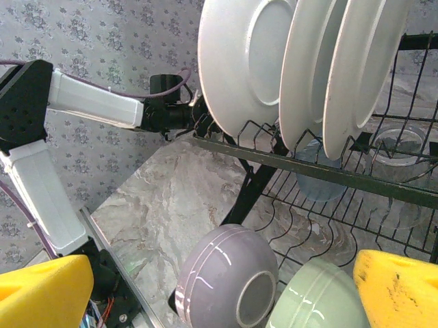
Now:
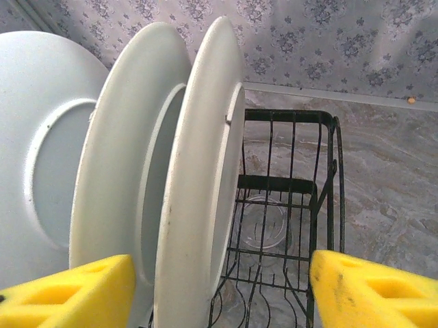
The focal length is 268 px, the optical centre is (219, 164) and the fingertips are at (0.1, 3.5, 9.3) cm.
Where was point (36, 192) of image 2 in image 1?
[250, 54]
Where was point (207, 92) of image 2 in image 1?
out of view
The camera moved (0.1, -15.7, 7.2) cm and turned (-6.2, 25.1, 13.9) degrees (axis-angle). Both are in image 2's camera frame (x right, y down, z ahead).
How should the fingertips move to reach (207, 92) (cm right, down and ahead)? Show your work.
In image 1: out of view, so can't triangulate
Estimated depth ~ 10.1 cm
Right of the camera = (x - centre x) * depth / focal length = (207 - 219) * 10.1 / 268 = -0.5 cm
Down from the camera = (y - centre y) * depth / focal length = (92 - 164) * 10.1 / 268 = -2.7 cm
Offset = (right, down, depth) - fingertips = (-0.5, -2.7, 10.1) - (0.1, 3.5, 9.3) = (-0.6, -6.2, 0.8) cm
Is that point where the fingertips would close? no
